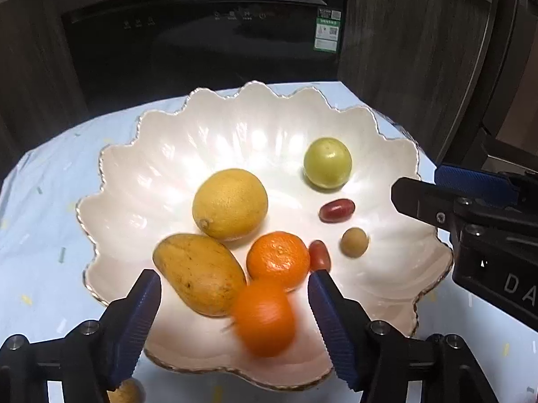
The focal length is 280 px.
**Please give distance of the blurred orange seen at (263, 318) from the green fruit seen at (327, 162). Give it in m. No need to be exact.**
Best guess: 0.15 meters.

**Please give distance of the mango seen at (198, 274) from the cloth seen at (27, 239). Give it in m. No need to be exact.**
Best guess: 0.20 meters.

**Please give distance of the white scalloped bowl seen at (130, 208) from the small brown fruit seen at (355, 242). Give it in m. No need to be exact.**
Best guess: 0.18 meters.

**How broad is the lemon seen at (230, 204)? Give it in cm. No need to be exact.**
That'd be about 5 centimeters.

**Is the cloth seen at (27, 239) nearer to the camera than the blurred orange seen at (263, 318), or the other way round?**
I'd say the blurred orange.

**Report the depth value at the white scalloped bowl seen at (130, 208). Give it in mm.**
Approximately 216 millimeters.

